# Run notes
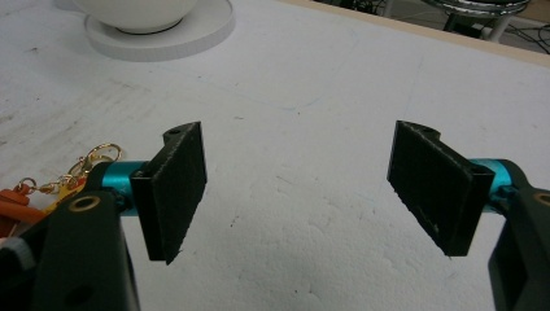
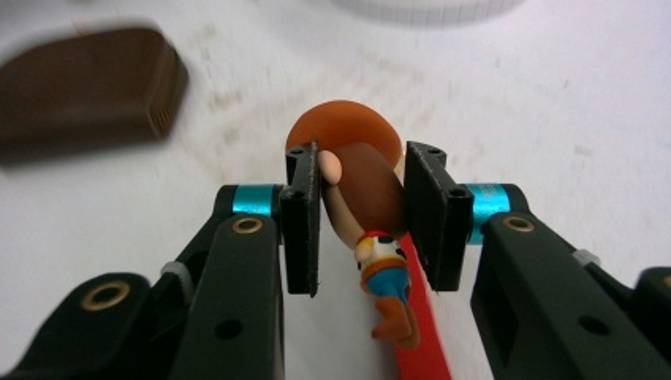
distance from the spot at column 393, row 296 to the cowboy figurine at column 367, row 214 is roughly 2.6 cm
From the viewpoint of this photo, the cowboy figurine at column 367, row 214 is 10.1 cm away.
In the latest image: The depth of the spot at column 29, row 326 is 14.2 cm.
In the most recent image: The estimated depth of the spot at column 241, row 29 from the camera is 24.5 cm.
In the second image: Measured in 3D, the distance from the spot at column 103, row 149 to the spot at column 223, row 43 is 10.5 cm.
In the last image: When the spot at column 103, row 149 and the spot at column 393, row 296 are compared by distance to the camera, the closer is the spot at column 393, row 296.
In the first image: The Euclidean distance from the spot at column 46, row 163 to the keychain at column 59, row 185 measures 2.7 cm.
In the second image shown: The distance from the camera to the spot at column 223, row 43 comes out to 23.8 cm.
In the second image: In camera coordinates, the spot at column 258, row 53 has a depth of 22.8 cm.
